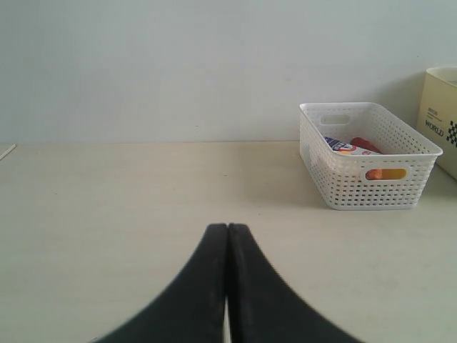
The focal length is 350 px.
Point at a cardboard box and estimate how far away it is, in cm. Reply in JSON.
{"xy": [437, 121], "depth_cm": 58.5}
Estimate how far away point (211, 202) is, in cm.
49.7
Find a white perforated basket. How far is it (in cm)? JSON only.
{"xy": [337, 173], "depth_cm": 45.5}
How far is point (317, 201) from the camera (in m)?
0.501
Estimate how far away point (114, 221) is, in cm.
45.8
